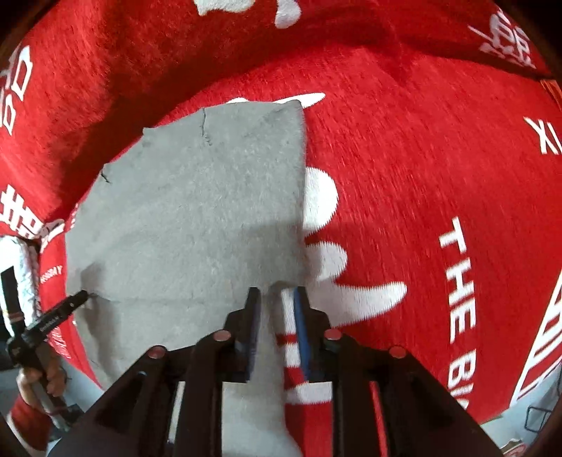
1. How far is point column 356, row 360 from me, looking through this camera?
62 millimetres
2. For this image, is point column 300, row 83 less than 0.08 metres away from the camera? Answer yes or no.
no
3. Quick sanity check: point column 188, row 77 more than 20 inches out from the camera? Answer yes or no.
no
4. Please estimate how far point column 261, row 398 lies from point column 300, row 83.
293 millimetres
